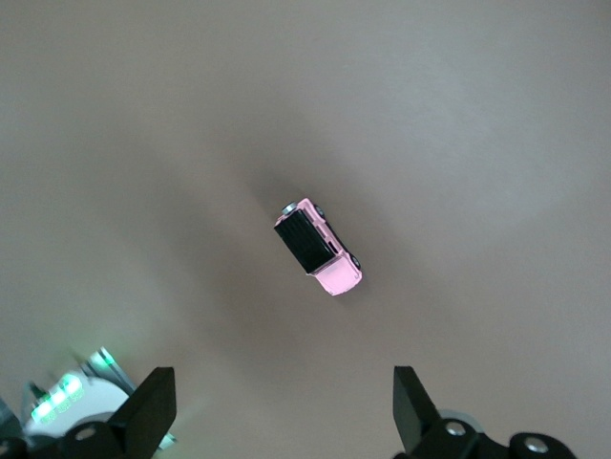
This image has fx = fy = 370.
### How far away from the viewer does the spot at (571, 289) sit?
0.433 metres

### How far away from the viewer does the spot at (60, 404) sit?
0.562 metres

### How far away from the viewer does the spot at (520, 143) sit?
0.409 metres

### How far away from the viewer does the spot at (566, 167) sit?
0.405 metres

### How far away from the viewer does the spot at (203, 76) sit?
0.463 metres

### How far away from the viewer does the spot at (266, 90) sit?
0.452 metres

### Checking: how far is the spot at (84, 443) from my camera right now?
0.099 metres

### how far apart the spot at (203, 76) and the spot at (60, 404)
0.531 metres

